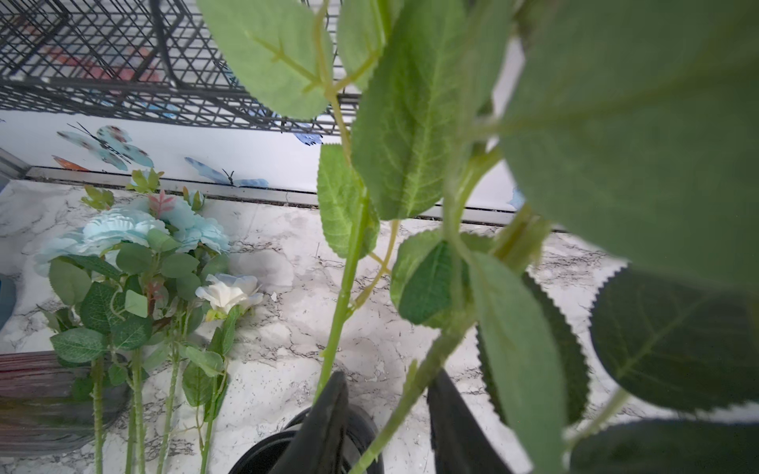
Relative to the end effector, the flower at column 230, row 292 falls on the left.
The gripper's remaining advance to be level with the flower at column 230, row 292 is 0.209 m.
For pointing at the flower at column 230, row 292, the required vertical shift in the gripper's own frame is down.
